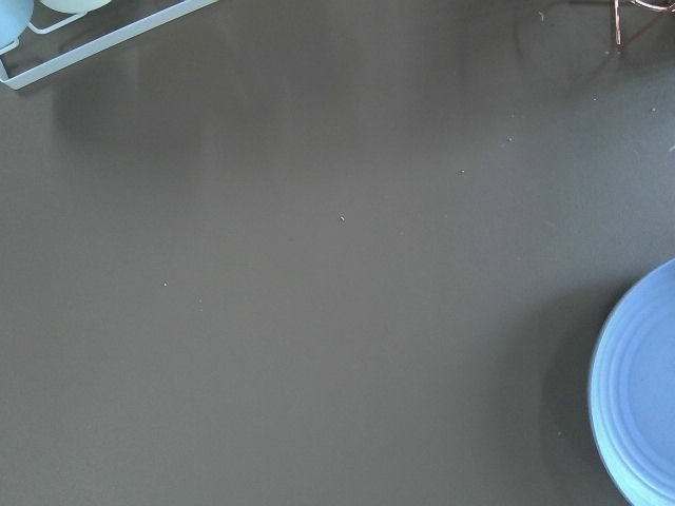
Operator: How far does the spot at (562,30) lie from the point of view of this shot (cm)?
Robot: about 39.6 cm
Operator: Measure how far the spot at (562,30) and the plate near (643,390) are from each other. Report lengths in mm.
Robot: about 294 mm
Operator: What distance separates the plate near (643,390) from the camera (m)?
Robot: about 0.379 m
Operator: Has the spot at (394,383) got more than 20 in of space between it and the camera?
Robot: no
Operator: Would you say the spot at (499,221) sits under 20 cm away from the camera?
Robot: no
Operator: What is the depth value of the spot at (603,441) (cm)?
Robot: about 36.1 cm
